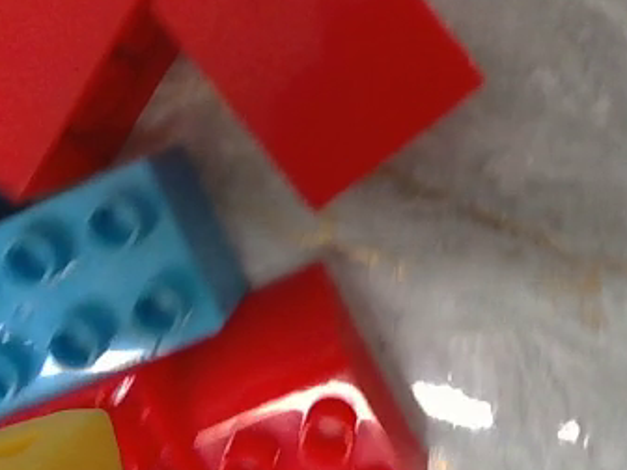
On a slide of this picture viewed from its printed side, which way from the smooth-sided red brick at (314, 58) is the light blue eight-stud brick at (34, 295), right or left? Left
To carry something from the smooth-sided red brick at (314, 58) over to the light blue eight-stud brick at (34, 295), which direction in the camera image does the arm travel, right or left? Left
